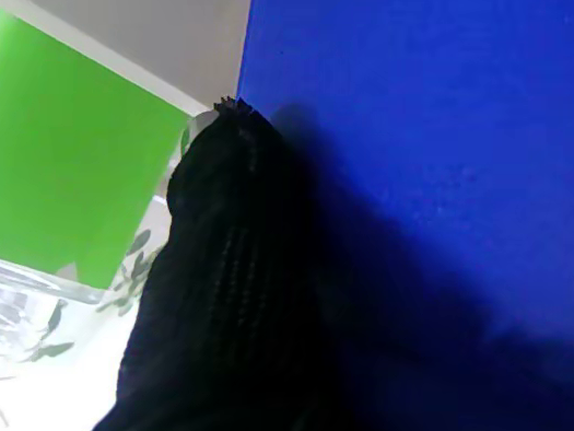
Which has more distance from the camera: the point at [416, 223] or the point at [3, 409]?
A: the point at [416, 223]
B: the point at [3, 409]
B: the point at [3, 409]
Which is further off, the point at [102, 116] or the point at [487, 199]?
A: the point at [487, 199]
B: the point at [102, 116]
B: the point at [102, 116]
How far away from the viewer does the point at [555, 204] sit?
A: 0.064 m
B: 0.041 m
A: 0.064 m
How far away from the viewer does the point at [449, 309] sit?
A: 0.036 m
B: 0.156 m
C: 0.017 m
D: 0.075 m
D: 0.075 m
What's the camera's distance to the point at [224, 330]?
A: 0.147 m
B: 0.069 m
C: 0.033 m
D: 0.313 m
B: 0.069 m
